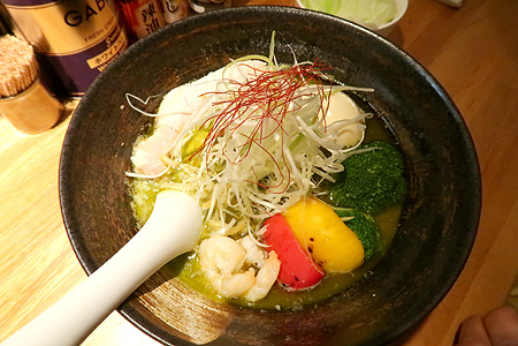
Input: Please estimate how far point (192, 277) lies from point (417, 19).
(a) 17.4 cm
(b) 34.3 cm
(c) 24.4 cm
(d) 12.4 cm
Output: c
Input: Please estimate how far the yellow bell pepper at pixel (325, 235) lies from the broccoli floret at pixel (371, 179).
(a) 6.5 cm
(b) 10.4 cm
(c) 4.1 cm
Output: c
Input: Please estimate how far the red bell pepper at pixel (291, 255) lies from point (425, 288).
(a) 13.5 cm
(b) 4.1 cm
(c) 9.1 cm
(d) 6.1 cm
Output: d
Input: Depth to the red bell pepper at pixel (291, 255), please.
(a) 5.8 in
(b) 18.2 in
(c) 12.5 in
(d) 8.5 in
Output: d
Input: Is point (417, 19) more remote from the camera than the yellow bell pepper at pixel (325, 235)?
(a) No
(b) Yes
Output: b
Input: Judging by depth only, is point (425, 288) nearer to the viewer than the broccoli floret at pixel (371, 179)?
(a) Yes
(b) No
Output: a
